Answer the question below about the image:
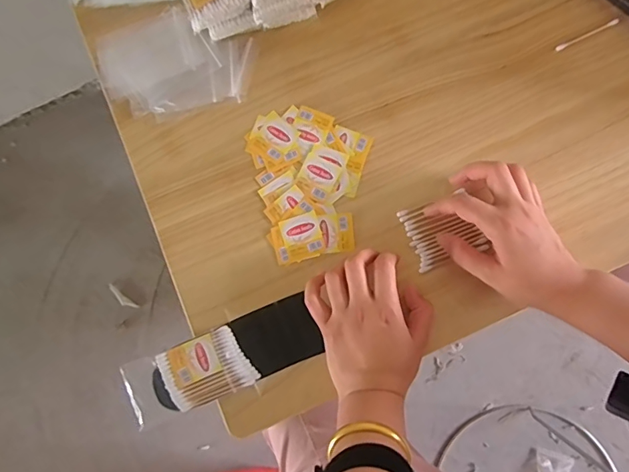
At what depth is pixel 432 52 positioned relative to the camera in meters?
0.48

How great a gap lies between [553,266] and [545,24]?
10.81 inches

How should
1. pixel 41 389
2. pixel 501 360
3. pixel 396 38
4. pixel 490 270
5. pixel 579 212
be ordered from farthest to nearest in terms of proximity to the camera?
pixel 41 389 → pixel 501 360 → pixel 396 38 → pixel 579 212 → pixel 490 270

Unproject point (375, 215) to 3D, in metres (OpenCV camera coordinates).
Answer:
(0.063, -0.021, 0.467)

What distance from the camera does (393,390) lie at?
404 mm

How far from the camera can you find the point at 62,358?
100.6 cm

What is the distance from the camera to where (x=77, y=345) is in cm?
100.6

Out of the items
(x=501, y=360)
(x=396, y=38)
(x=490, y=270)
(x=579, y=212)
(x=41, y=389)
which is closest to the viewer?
(x=490, y=270)

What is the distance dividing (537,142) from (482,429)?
64.7 cm

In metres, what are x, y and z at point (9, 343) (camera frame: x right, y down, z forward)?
(-0.627, 0.220, 1.025)

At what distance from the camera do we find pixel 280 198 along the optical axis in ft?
1.59

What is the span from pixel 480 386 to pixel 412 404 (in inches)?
5.53

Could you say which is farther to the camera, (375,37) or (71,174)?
(71,174)

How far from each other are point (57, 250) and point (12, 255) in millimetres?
92

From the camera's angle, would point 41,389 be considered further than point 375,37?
Yes

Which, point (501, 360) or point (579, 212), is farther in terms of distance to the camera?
point (501, 360)

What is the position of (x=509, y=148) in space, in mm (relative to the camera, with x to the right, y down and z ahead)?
(198, -89, 455)

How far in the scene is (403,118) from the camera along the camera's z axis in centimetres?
47.9

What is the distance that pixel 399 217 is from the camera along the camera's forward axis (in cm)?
46.2

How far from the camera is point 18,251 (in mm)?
1035

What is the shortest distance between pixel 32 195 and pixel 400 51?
35.93 inches

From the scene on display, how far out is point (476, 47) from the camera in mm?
478

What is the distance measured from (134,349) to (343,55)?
0.76m
